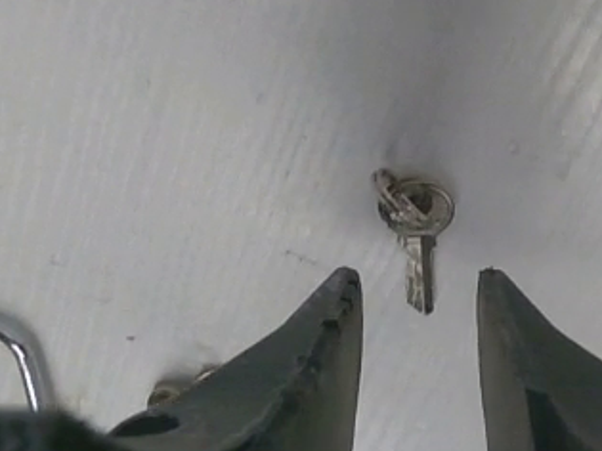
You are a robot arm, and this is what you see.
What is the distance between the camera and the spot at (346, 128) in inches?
6.4 inches
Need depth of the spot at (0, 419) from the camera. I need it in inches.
1.5 inches
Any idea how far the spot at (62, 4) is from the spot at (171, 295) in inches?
2.8 inches
